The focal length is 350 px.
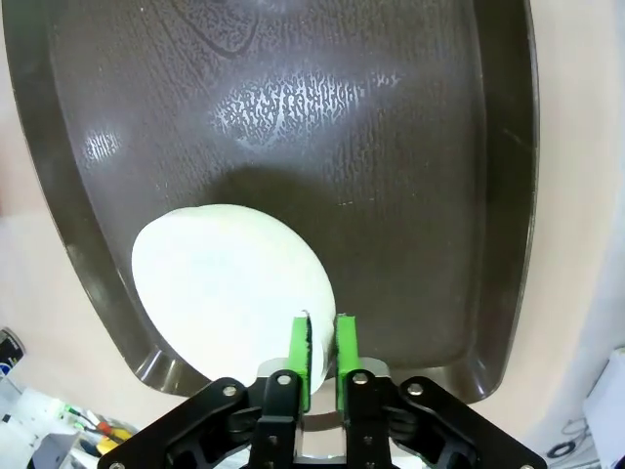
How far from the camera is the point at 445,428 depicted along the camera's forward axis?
0.265ft

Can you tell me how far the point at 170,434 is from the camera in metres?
0.077

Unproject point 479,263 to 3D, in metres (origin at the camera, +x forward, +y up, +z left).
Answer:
(0.191, -0.012, -0.094)

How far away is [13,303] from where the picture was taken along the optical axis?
311 mm

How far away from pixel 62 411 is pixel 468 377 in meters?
0.903

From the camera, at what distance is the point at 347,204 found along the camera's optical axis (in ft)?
0.610

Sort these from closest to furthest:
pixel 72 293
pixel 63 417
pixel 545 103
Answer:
pixel 545 103, pixel 72 293, pixel 63 417

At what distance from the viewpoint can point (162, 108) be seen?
17.3 centimetres

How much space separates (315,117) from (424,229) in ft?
0.269

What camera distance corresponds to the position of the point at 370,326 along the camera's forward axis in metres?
0.226

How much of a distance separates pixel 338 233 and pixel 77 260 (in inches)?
7.24

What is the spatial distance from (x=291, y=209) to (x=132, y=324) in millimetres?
170

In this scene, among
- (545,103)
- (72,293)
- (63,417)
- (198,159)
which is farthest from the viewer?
(63,417)

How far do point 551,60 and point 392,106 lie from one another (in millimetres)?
88

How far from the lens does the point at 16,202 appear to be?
9.16 inches

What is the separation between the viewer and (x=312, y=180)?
0.598 ft

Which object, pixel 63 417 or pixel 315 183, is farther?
pixel 63 417

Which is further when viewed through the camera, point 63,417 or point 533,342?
point 63,417

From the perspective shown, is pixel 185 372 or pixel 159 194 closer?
pixel 159 194

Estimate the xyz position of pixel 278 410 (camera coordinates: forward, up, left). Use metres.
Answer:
(0.085, -0.044, 0.010)

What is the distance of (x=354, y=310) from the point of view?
0.221 meters

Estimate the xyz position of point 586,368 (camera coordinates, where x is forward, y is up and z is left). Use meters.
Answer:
(1.362, -0.649, -1.380)

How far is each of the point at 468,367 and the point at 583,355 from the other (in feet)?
5.529
